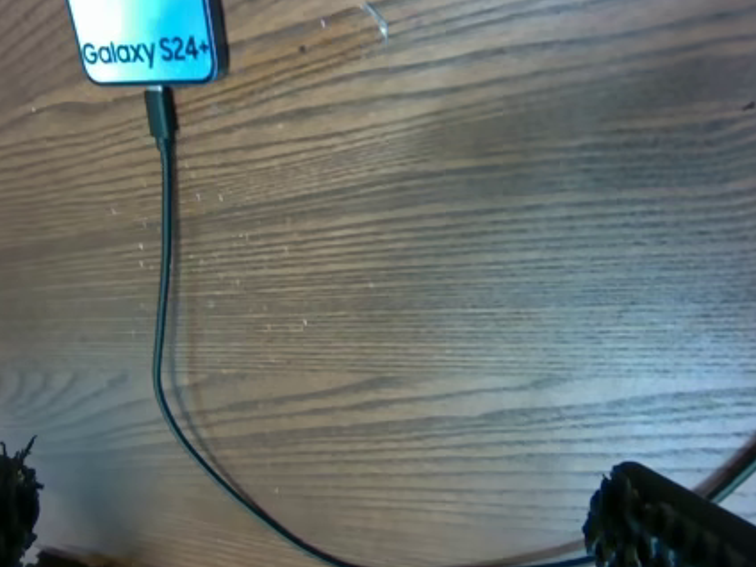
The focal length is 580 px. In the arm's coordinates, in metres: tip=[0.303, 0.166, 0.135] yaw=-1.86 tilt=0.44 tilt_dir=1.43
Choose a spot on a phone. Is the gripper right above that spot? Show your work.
Phone: at (143, 2)
Spot straight below the gripper: (496, 204)
Gap right in the picture ~ -0.147 m
Gap up in the picture ~ 0.064 m
Picture right, in the arm's axes = (cos(yaw), sin(yaw)) = (cos(-1.86), sin(-1.86)) = (-0.285, -0.958)
Picture up, in the arm's axes = (-sin(yaw), cos(yaw)) = (0.958, -0.285)
Move = gap right * picture right + gap up * picture up = -0.147 * (-0.285, -0.958) + 0.064 * (0.958, -0.285) = (0.103, 0.123) m
Goal = tip + move = (0.303, 0.166) + (0.103, 0.123) = (0.406, 0.289) m
Length of the move = sqrt(0.103**2 + 0.123**2) = 0.160 m
Lined up (within 0.02 m)? 0.160 >= 0.02, so no
